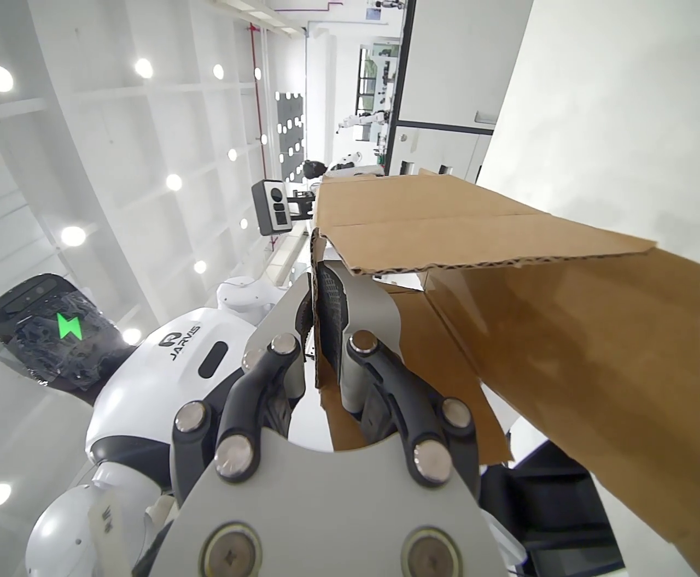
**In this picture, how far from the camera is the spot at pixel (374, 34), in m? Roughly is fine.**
4.90

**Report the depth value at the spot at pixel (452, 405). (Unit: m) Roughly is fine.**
0.07

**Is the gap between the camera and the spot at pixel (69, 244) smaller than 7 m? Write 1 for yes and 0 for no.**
1

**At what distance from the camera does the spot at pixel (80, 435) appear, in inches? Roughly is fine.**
122

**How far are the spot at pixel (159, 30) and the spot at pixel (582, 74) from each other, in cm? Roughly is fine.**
542

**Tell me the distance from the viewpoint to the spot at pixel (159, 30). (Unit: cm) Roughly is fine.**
347

